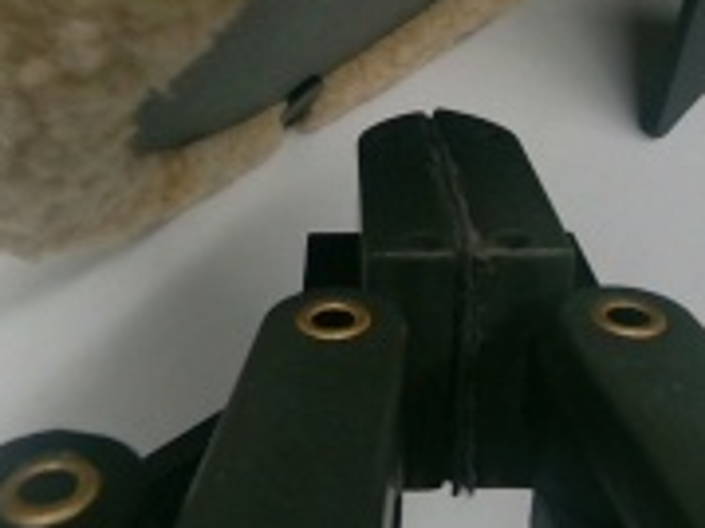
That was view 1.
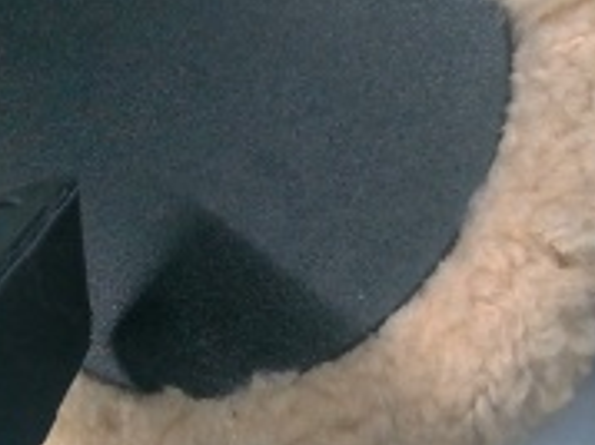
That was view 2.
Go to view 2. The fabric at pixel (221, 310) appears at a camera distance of 9 cm.
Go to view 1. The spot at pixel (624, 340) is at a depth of 8 cm.
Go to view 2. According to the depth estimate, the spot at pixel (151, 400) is 10 cm from the camera.
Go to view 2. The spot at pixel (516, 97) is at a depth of 8 cm.
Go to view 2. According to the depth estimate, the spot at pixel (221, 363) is 9 cm from the camera.
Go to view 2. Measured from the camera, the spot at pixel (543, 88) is 8 cm away.
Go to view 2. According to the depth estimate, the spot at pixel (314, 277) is 9 cm from the camera.
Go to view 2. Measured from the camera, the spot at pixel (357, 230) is 9 cm away.
